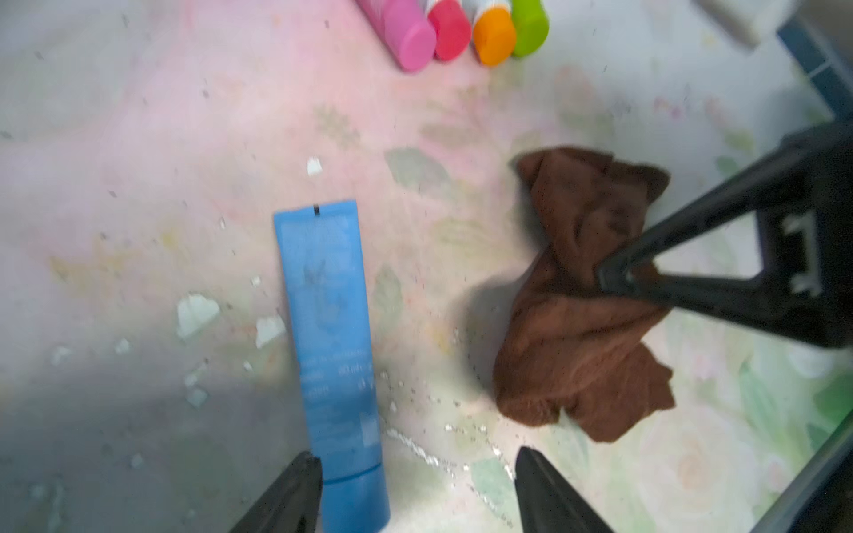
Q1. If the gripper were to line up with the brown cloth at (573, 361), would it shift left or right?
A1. Right.

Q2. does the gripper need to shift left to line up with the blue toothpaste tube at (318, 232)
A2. Yes.

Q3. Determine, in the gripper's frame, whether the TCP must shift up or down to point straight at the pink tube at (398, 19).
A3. Up.

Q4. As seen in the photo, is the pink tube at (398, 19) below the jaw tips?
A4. No.

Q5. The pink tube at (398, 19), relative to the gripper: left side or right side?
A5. Left.

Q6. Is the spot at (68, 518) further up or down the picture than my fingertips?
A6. Down.

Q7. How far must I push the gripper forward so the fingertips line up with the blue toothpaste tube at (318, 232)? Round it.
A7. 0.08m.

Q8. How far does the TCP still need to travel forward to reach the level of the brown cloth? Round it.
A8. 0.04m.

